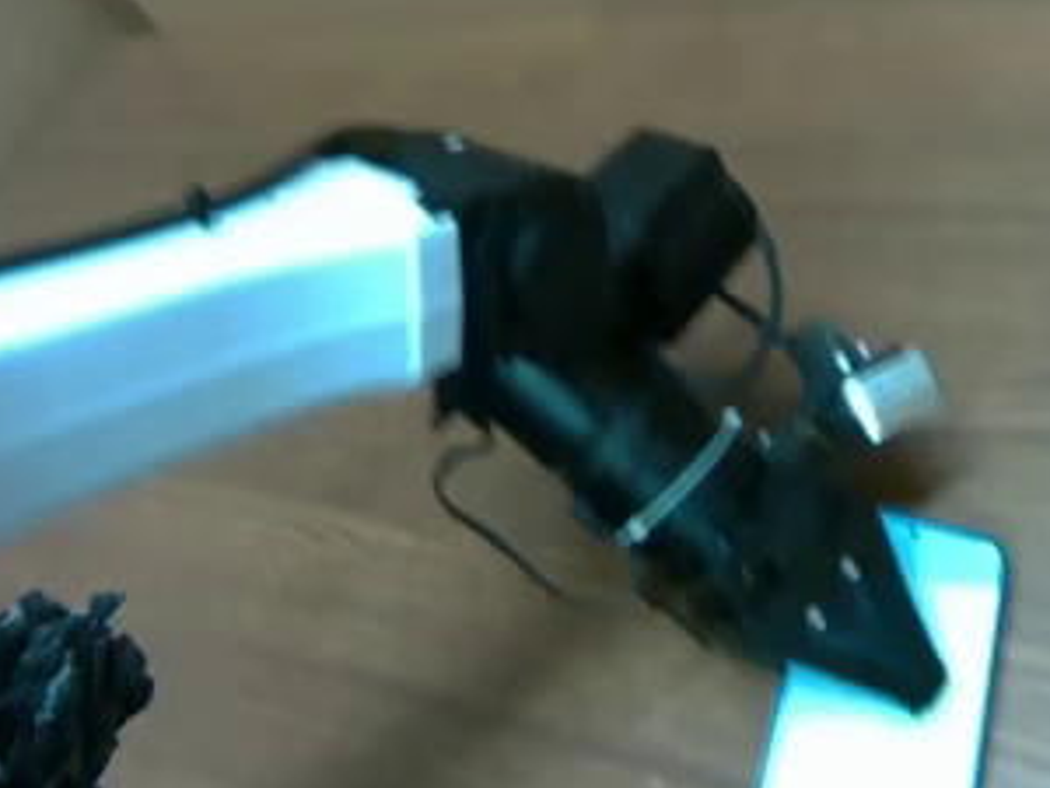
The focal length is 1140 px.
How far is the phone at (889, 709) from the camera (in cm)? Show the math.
Physical size ≈ 8.0 cm
Edges: (781, 689), (984, 728)
Size in pixels = √((984 − 781)² + (728 − 689)²) = 207 px
Distance from the camera = focal length × physical size ÷ size in pixels = 1140 × 8.0 ÷ 207 = 44.1 cm
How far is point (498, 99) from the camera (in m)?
0.760
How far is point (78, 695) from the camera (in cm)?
8.8
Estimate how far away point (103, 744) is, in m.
0.093
